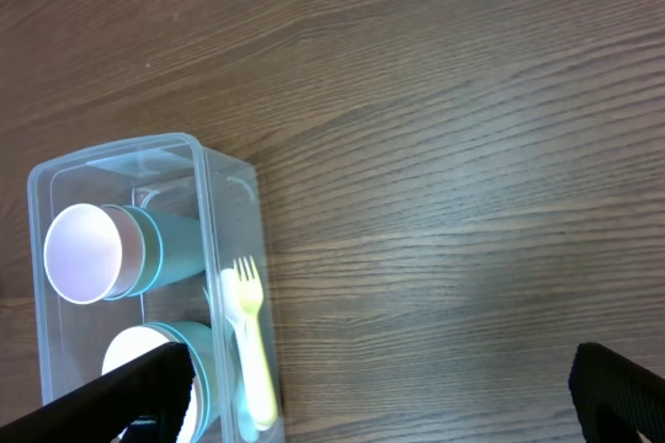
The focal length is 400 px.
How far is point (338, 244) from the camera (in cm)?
37.7
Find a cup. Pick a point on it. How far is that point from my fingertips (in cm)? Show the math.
Where the fingertips would meet: at (374, 366), depth ≈ 9.5 cm
Cup: at (92, 250), depth ≈ 29.6 cm
Ahead = object depth − fingertip depth = 29.6 − 9.5 = 20.1 cm
Right of the fingertips ≈ -21.1 cm
Down from the fingertips ≈ -1.2 cm
Distance = √(ahead² + right² + down²) = √(20.1² + (-21.1)² + (-1.2)²) = 29.2 cm
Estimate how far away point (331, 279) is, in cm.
37.8
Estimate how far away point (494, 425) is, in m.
0.335
